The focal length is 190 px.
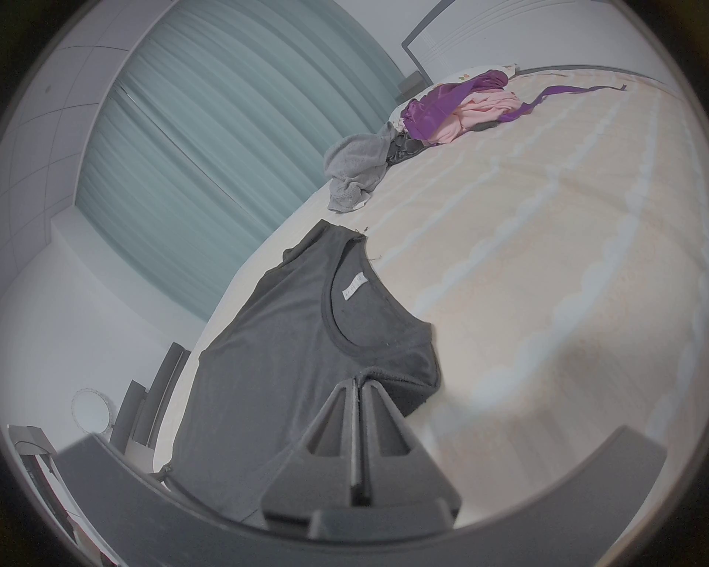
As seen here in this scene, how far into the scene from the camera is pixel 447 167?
0.247 metres

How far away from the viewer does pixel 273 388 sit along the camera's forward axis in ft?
0.611

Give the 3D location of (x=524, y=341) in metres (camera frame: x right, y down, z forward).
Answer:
(0.090, 0.030, 0.078)

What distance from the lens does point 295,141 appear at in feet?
3.968

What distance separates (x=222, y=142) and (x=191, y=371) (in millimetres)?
1584

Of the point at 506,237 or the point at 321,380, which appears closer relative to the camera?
the point at 506,237

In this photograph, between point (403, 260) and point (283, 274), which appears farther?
point (283, 274)

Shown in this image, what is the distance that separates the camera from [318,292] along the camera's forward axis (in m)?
0.246

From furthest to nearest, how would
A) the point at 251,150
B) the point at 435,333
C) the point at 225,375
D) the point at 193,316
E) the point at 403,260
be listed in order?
the point at 193,316 → the point at 251,150 → the point at 225,375 → the point at 403,260 → the point at 435,333

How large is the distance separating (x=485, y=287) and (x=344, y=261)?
176 mm

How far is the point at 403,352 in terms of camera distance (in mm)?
113

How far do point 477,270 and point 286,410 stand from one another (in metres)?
0.203

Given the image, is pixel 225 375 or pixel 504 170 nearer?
pixel 504 170

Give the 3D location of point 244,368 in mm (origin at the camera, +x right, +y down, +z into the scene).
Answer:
(-173, 133, 259)

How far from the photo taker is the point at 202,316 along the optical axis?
6.880ft

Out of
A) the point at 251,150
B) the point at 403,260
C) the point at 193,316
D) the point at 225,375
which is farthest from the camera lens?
the point at 193,316

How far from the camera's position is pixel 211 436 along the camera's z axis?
19.5cm

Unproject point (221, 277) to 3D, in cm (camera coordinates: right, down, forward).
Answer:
(-144.0, -6.9, 181.1)

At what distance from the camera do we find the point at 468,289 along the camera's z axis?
0.121 m

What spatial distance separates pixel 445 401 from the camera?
89 mm

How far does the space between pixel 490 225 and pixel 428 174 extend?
182mm

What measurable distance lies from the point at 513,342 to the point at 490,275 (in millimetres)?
50

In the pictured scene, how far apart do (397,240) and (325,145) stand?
1.484 m
